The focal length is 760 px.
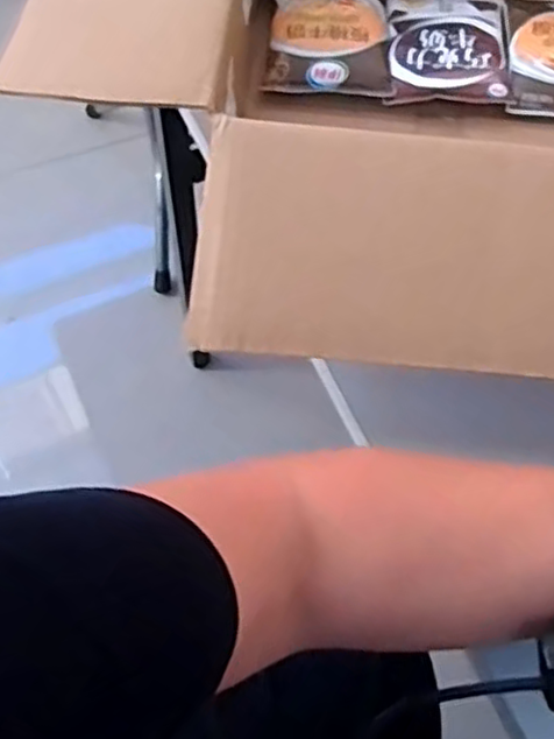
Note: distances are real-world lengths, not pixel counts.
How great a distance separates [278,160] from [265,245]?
0.052 meters

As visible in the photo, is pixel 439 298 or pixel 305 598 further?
pixel 439 298

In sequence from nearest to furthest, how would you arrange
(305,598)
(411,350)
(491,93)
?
(305,598), (411,350), (491,93)

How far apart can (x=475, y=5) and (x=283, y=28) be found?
16.4cm

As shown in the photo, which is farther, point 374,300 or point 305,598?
point 374,300

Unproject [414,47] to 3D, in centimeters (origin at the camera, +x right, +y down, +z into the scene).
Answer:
(10.8, -25.1, 57.9)

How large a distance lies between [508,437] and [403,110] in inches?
10.57

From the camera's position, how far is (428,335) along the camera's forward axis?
39.2cm

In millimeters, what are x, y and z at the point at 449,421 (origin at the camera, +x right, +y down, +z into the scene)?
(104, 31, 457)

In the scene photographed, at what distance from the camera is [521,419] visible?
451 millimetres

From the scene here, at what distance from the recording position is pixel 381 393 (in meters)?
0.465

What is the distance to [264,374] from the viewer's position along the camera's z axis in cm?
134.5

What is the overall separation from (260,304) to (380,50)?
289mm

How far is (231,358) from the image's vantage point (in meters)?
1.336

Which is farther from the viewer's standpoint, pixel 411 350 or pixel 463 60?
pixel 463 60

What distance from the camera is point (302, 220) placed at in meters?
0.410

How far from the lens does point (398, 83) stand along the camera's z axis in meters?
0.569

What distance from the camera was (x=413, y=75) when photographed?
1.879ft

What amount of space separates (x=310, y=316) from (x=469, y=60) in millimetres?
304

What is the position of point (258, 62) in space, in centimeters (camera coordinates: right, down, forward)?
(-1.4, -24.0, 58.6)

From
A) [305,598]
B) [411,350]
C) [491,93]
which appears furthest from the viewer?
[491,93]

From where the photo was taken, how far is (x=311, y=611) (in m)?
0.327

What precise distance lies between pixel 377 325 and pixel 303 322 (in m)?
0.039
